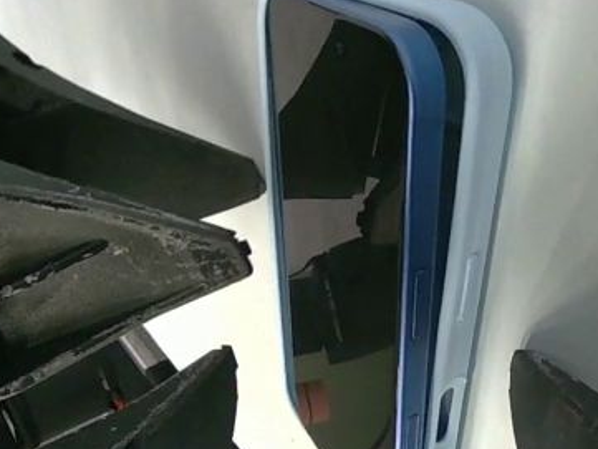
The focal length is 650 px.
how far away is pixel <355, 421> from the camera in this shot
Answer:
7.1 in
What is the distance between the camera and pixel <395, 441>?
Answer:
6.4 in
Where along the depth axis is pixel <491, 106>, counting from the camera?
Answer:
4.9 in
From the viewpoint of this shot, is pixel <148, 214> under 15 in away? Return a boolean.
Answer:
True
